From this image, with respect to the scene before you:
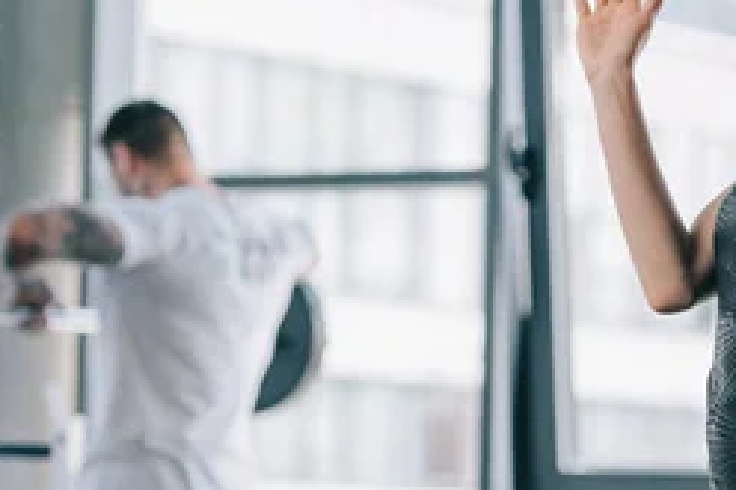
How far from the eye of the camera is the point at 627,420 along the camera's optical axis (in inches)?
167

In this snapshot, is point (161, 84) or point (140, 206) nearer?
point (140, 206)

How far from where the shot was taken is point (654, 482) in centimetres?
418

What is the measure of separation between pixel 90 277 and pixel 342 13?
70 centimetres

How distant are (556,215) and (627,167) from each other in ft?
7.07

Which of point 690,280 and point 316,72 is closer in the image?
point 690,280

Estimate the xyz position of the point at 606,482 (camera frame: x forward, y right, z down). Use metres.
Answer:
(4.22, 0.41, 0.41)

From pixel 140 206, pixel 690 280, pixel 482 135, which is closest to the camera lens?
pixel 690 280

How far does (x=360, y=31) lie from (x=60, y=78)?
601mm

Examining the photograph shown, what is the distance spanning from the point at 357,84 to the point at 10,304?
34.3 inches

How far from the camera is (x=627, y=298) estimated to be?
4283 mm

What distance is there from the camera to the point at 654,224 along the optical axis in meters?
2.13

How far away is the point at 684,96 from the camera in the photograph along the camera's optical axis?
4207 millimetres

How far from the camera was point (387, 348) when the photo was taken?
4.76 meters

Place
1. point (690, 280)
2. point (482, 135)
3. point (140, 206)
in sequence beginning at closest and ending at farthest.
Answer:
1. point (690, 280)
2. point (140, 206)
3. point (482, 135)

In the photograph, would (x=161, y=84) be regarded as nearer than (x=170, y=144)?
No

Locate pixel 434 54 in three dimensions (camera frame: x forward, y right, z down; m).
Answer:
(4.50, 0.12, -0.34)

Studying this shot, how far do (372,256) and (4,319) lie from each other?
0.89 m

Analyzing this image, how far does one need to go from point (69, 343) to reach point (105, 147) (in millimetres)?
935

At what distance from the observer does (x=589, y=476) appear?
13.9ft

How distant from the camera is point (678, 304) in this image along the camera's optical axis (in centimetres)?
215

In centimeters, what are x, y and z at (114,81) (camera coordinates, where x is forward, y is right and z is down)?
(474, -48, -31)

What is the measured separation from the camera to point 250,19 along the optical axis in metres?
4.69
